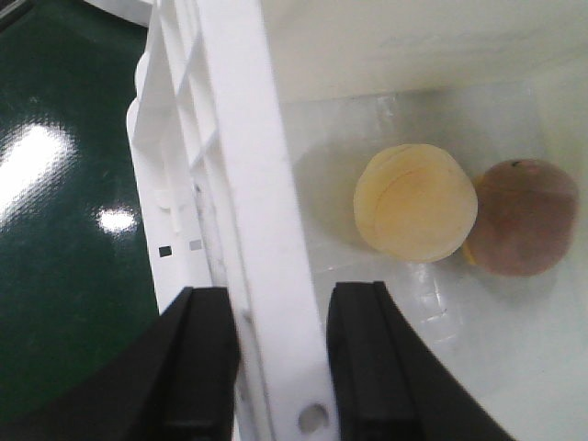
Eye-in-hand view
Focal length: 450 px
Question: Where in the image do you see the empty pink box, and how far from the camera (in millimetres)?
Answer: No empty pink box visible

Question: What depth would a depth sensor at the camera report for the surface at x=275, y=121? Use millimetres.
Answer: 97 millimeters

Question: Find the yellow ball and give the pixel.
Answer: x=415, y=201

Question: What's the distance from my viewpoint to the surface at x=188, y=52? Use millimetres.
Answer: 115 millimeters

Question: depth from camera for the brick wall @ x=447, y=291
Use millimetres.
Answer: No brick wall in view

